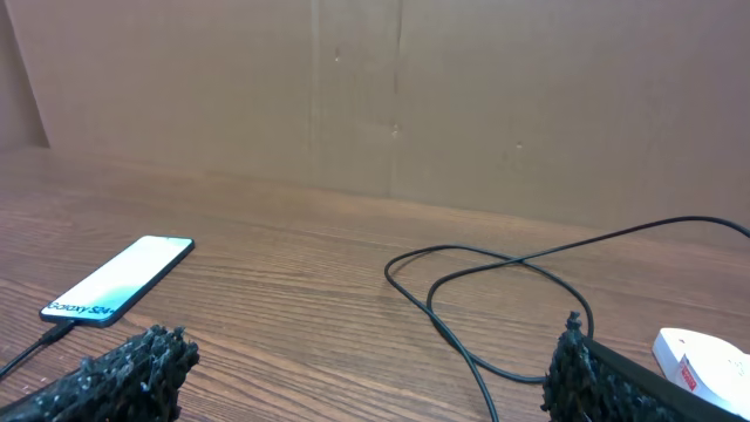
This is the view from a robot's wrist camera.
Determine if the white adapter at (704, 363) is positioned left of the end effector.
Nope.
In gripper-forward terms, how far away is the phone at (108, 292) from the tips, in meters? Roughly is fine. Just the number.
0.25
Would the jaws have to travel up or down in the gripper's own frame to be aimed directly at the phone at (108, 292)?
down
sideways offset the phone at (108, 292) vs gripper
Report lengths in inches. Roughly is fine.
left: 11
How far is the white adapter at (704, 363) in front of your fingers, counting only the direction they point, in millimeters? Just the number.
141
